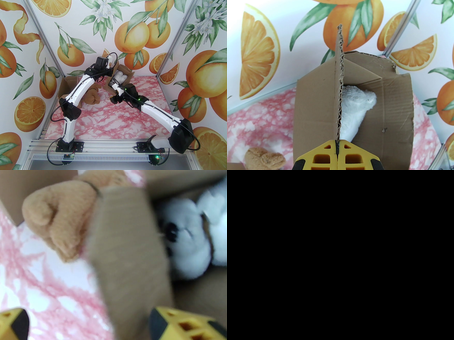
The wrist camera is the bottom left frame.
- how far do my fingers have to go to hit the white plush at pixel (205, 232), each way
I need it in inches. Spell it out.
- Right by five inches / up by zero inches / forward by four inches
